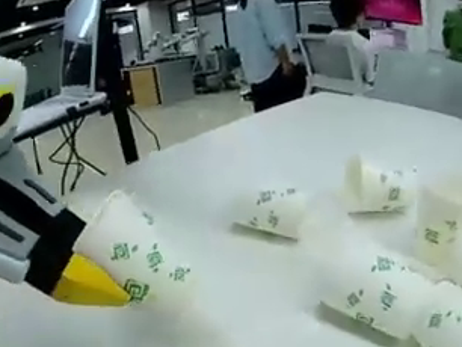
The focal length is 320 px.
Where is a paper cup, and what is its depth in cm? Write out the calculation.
Pixel: (120, 240)
Edge pixels: (118, 285), (162, 235)
Apparent size = sqrt((162 - 118)^2 + (285 - 235)^2) = 67 px
Actual size: about 4.3 cm
Distance from the camera = focal length * actual size / apparent size = 320 * 4.3 / 67 = 20.5 cm
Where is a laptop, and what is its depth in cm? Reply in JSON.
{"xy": [83, 14], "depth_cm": 50.7}
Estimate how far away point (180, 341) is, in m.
0.253
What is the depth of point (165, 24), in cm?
525.9
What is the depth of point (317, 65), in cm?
179.2
